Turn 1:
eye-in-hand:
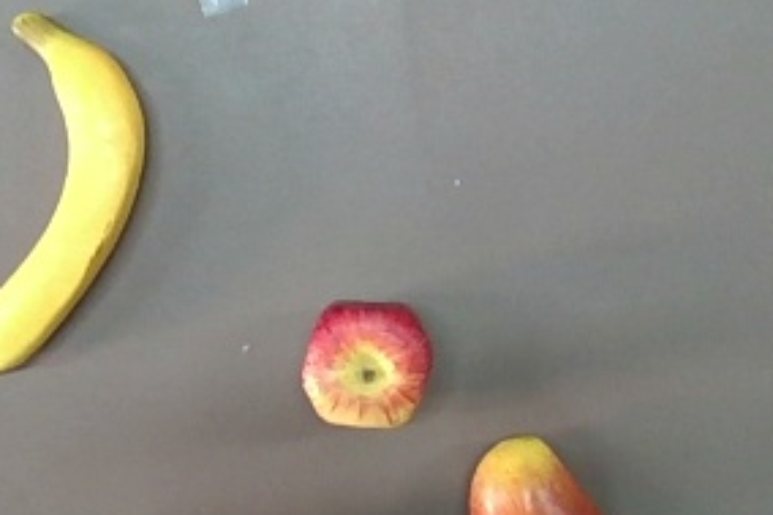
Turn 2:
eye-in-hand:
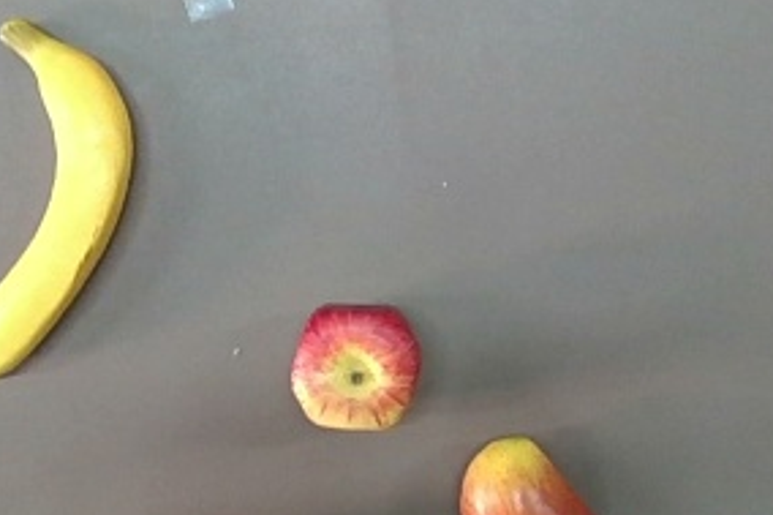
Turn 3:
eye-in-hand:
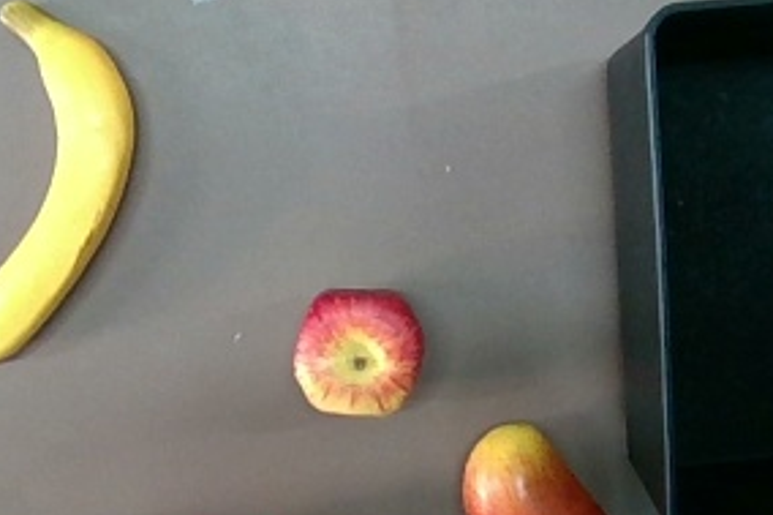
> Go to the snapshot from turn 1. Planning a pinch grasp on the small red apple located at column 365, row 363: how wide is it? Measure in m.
around 0.063 m
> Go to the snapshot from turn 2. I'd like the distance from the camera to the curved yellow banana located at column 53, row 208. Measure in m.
around 0.535 m
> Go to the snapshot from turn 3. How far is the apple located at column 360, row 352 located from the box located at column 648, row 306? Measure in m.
around 0.137 m
